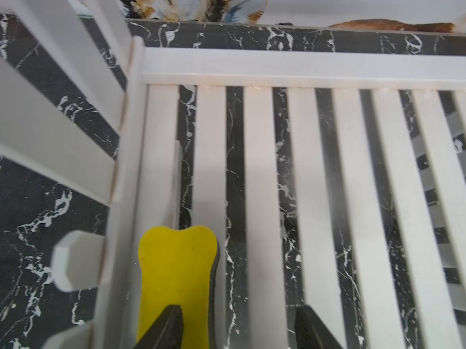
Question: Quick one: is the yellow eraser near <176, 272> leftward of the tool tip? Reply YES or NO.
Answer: YES

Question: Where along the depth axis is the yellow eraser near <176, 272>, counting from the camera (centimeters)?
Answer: Maybe 10.4 centimeters.

